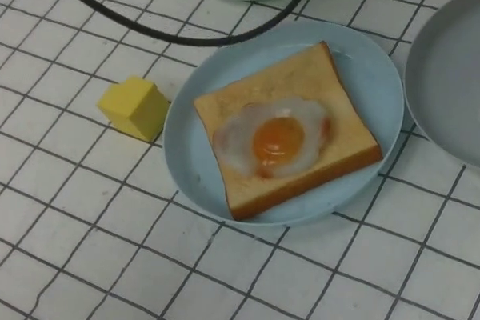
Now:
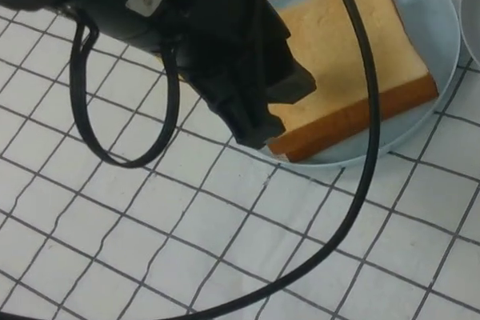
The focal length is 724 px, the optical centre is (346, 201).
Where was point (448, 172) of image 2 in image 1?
[391, 234]
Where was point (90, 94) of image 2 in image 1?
[32, 146]
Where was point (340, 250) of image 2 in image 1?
[283, 310]
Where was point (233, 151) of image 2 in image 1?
[177, 207]
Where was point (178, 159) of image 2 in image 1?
[121, 214]
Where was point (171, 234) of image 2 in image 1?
[110, 291]
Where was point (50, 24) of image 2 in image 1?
out of view
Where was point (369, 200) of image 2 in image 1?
[312, 260]
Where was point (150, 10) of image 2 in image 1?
moved
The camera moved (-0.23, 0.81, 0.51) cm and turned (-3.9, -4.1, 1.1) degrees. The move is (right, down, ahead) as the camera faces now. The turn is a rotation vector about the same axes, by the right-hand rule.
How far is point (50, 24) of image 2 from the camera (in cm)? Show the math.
Match in image 1: out of view, so can't triangulate
Estimated depth ≈ 67.9 cm
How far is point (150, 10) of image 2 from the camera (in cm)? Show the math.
Match in image 1: it moved, so can't triangulate
Estimated depth ≈ 33.9 cm
